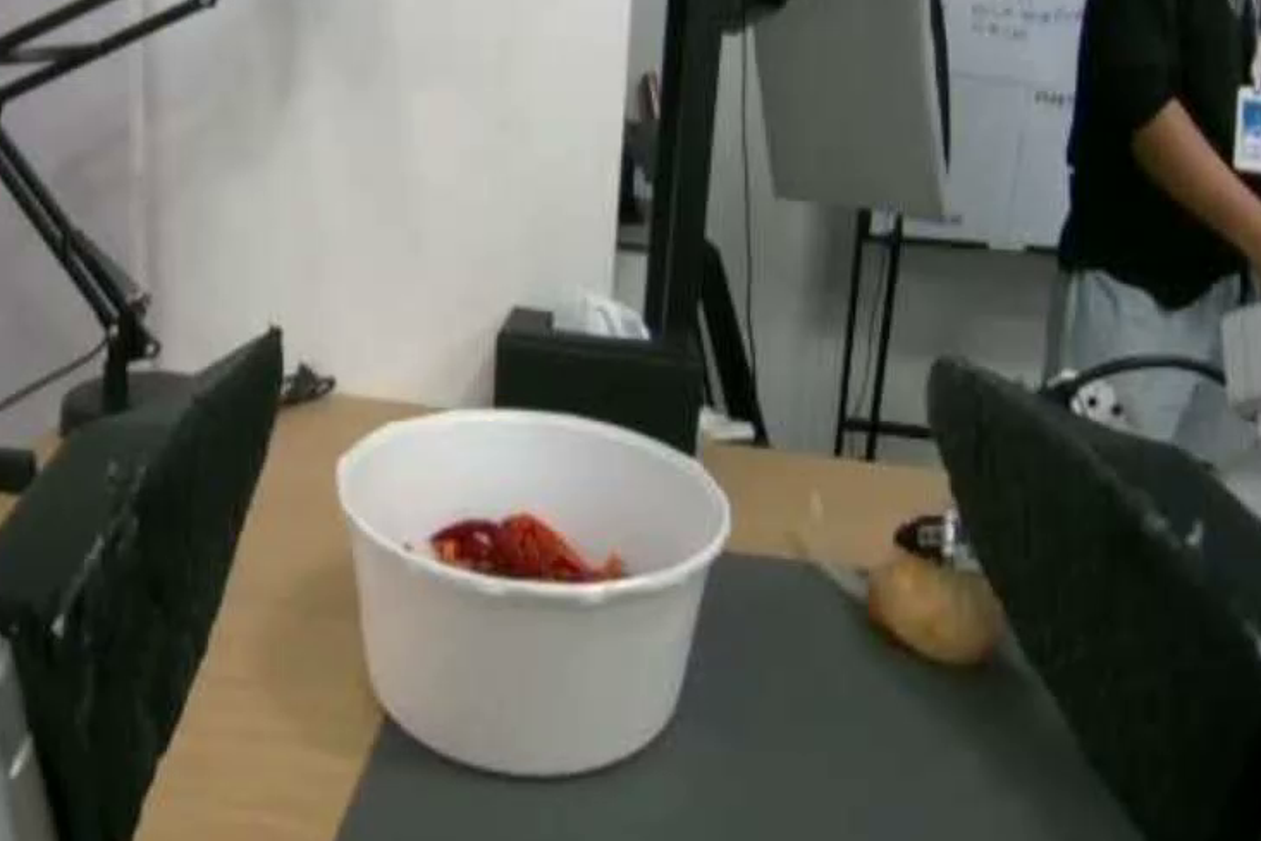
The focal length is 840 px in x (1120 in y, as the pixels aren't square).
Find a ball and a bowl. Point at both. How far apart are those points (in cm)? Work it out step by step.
Ball: pixel (936, 607), depth ≈ 53.5 cm
Bowl: pixel (532, 637), depth ≈ 40.1 cm
Gap in the image plane ≈ 26.0 cm
Depth gap = 53.5 − 40.1 = 13.4 cm
Distance = √(gap in the image plane² + depth gap²) = √(26.0² + 13.4²) = 29.2 cm
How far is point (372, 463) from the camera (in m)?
0.531
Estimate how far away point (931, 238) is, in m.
2.688
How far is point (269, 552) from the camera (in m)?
0.625
